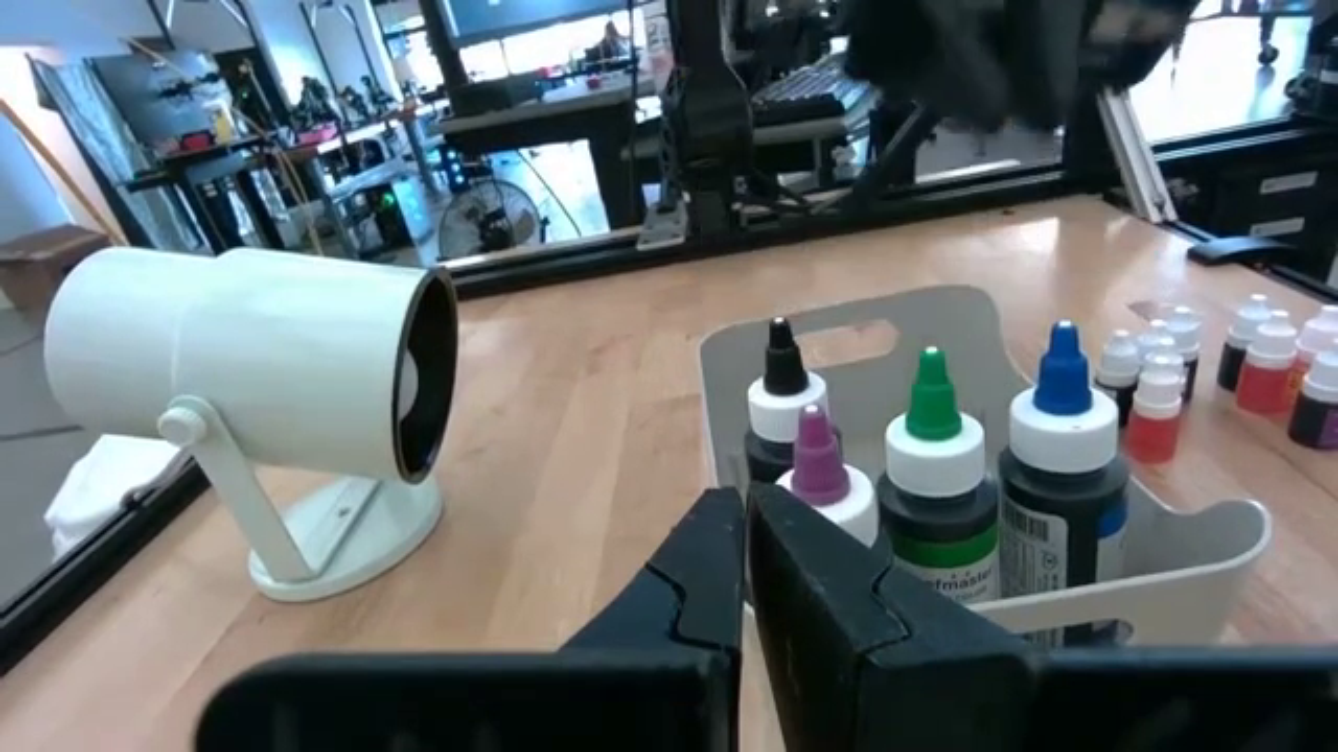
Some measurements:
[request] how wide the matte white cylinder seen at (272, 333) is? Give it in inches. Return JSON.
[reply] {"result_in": 3.5}
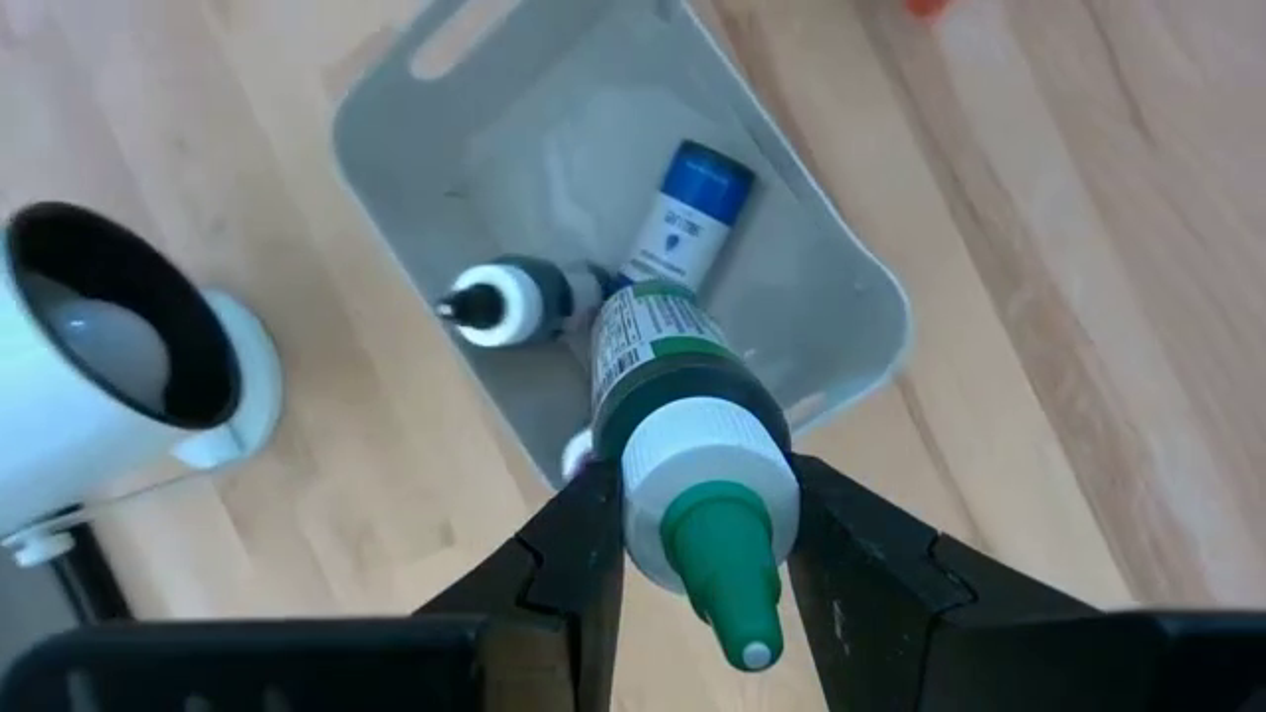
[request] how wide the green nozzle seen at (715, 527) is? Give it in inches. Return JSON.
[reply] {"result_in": 0.4}
